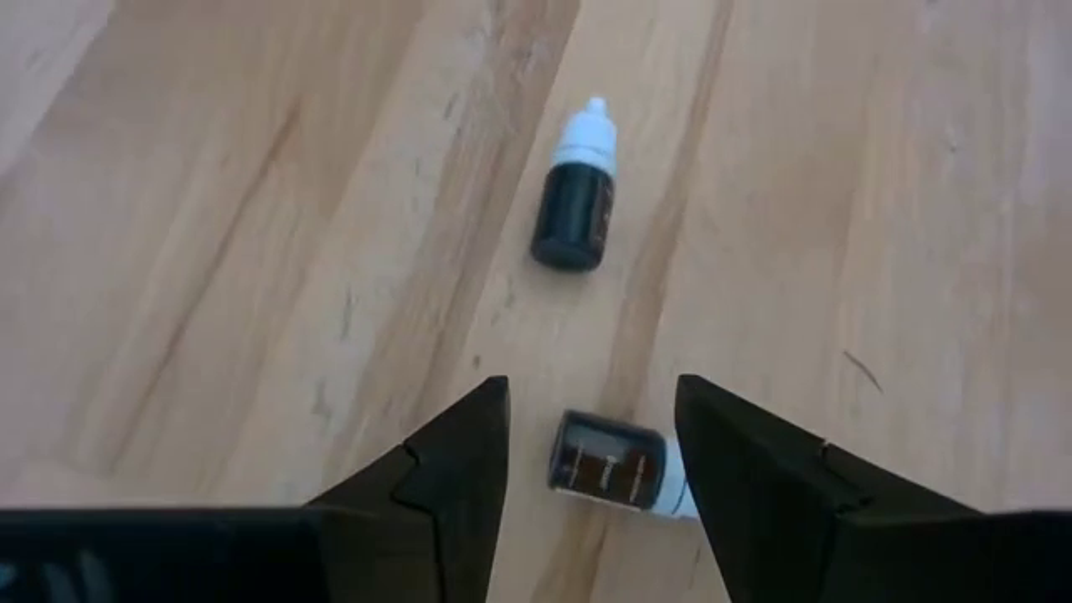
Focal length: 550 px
[request] How wide do my fingers need to spread to hold the tiny bottle seen at (578, 185) in mm?
[reply] 18
[request] What distance is the tiny bottle seen at (578, 185) from the camera at in mm?
[reply] 140
[request] How far into the scene is the cap seen at (587, 148), counting from the camera in mm?
[reply] 145
